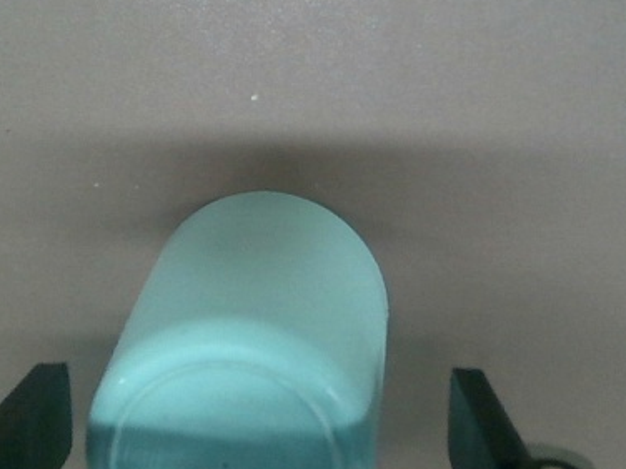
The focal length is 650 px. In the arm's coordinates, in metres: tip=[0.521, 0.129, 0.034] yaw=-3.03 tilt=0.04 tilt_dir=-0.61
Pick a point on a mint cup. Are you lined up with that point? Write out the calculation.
Mint cup: pixel (232, 429)
Going straight down, the gripper lands at: (266, 384)
Gap right in the picture ≈ -0.003 m
Gap up in the picture ≈ 0.013 m (as if seen from straight overhead; perspective puts the point's pixel below the landing spot)
Picture right, in the arm's axes = (cos(yaw), sin(yaw)) = (cos(-3.03), sin(-3.03)) = (-0.994, -0.111)
Picture up, in the arm's axes = (-sin(yaw), cos(yaw)) = (0.111, -0.994)
Move = gap right × picture right + gap up × picture up = -0.003 × (-0.994, -0.111) + 0.013 × (0.111, -0.994) = (0.004, -0.013) m
New position = tip + move = (0.521, 0.129) + (0.004, -0.013) = (0.525, 0.116) m
Distance to move = √(0.004² + (-0.013)²) = 0.014 m
Lined up (within 0.02 m)? 0.014 < 0.02, so yes
